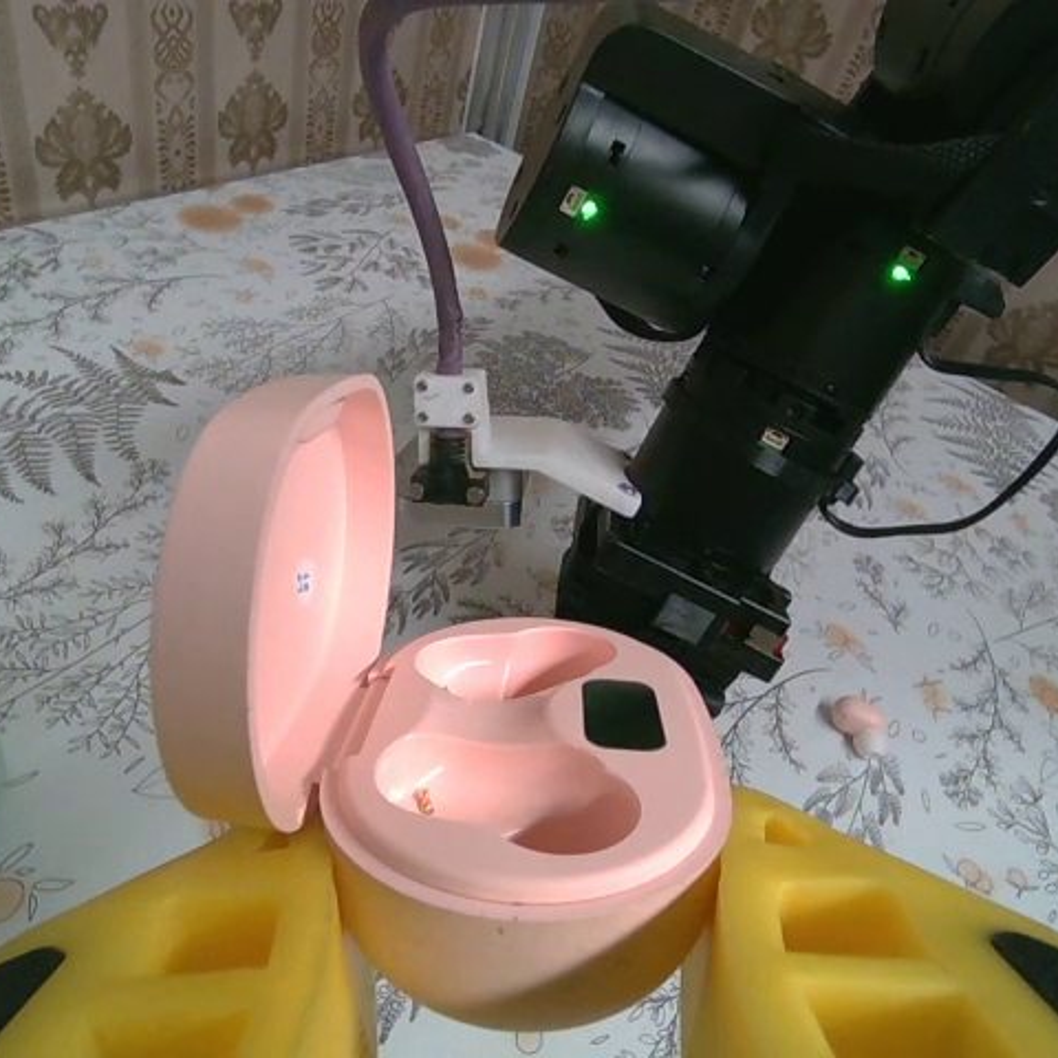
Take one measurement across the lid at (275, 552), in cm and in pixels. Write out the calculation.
True span ≈ 3.9 cm
Edges: (242, 822), (298, 378)
Apparent span = √((298 − 242)² + (822 − 378)²) = 448 px
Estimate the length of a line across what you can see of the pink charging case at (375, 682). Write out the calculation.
True span ≈ 5.7 cm
Edges: (177, 495), (675, 966)
Apparent span = √((675 − 177)² + (966 − 495)²) = 685 px
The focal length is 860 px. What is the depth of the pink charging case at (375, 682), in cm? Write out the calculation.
Distance from the camera = focal length × true span / apparent span = 860 × 5.7 / 685 = 7.2 cm
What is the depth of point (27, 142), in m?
0.530
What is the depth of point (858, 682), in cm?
38.4
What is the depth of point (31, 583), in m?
0.325
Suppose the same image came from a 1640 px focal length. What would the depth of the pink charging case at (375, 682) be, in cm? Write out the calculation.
Distance from the camera = focal length × true span / apparent span = 1640 × 5.7 / 685 = 13.6 cm
